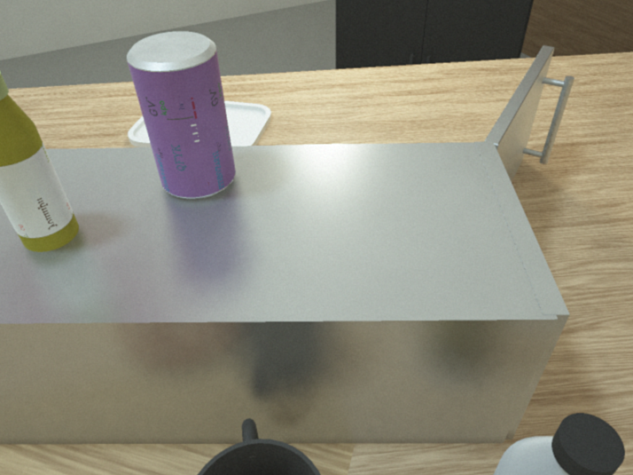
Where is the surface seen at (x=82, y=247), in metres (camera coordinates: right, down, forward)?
(-0.183, 0.008, 0.409)

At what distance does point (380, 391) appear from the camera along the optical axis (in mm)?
407

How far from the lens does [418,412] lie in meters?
0.427

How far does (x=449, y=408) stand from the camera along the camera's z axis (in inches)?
16.63

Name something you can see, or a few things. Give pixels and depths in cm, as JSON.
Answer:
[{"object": "bottle", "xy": [16, 162], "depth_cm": 35.5}, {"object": "can", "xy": [183, 112], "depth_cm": 39.0}, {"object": "mug", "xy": [258, 470], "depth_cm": 37.9}]

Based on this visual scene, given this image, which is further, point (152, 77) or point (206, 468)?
point (152, 77)

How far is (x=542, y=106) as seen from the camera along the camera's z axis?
893 millimetres

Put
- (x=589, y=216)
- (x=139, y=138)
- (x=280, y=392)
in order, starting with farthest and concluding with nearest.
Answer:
(x=139, y=138) → (x=589, y=216) → (x=280, y=392)

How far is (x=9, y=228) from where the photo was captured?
42.8 cm

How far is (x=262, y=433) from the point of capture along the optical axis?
454 millimetres

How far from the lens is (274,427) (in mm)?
446

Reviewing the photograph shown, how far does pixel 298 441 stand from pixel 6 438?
0.257m

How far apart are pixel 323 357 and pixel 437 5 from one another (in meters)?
1.679

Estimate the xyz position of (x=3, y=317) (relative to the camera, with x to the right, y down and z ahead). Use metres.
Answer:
(-0.213, 0.054, 0.359)

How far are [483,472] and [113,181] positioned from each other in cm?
40.9

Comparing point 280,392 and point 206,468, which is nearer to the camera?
point 206,468

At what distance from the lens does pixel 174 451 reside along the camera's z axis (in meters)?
0.463

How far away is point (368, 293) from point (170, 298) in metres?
0.138
